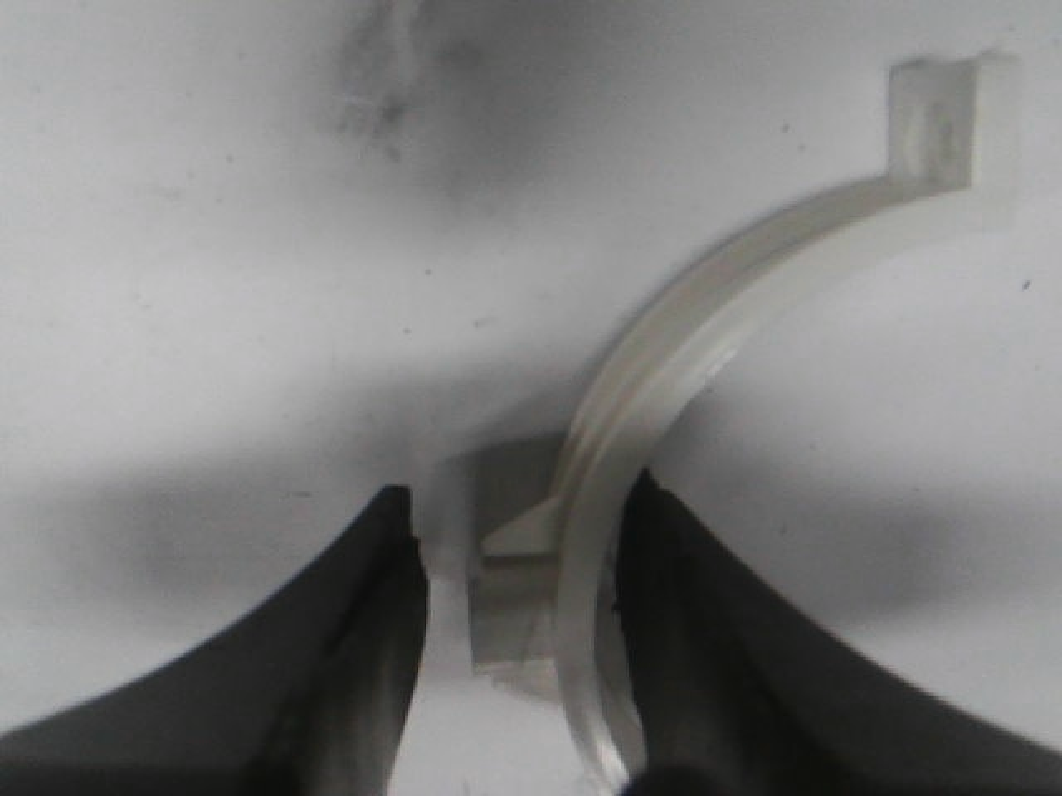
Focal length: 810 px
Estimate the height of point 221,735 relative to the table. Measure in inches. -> Point 221,735 is 2.6 in above the table.
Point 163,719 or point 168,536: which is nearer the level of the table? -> The one that's lower is point 168,536.
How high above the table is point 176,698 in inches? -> Relative to the table, the height of point 176,698 is 2.3 in.
